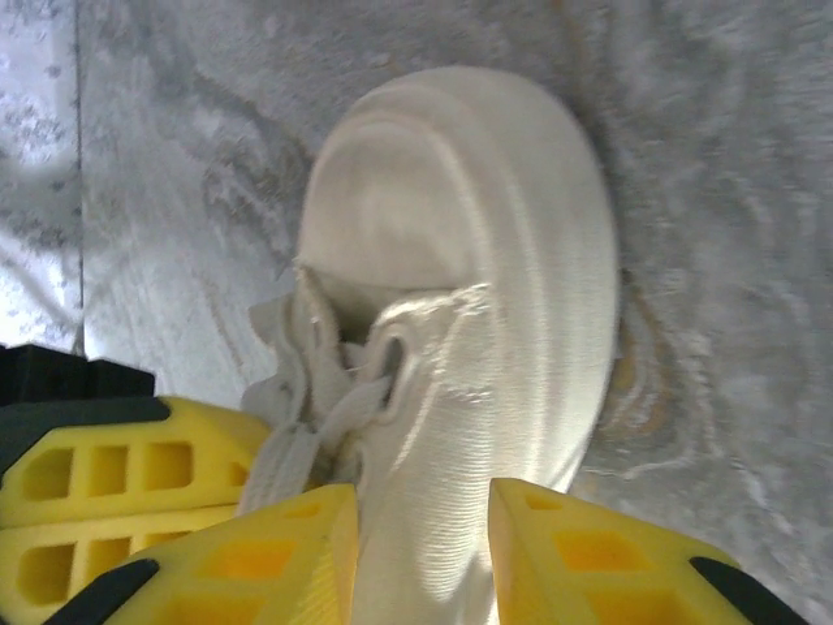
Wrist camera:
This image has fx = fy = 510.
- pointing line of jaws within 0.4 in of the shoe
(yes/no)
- no
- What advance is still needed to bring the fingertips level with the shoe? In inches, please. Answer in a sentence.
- The forward offset of the shoe from the gripper's fingertips along the tool axis is 1.0 in.
